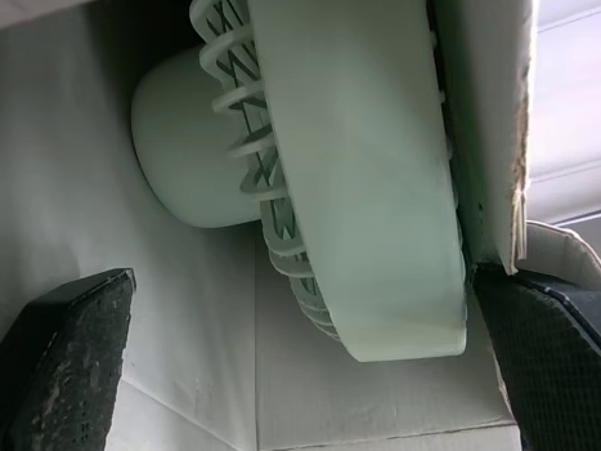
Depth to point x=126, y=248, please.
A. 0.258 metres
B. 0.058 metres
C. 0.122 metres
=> C. 0.122 metres
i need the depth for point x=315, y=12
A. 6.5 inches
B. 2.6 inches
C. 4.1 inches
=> B. 2.6 inches
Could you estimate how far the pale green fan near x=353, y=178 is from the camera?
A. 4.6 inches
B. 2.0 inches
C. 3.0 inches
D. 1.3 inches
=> C. 3.0 inches
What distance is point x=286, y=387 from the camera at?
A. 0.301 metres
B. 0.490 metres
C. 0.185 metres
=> C. 0.185 metres
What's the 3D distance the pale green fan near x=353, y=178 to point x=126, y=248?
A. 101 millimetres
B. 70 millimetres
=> B. 70 millimetres
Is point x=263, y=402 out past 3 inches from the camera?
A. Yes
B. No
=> A. Yes
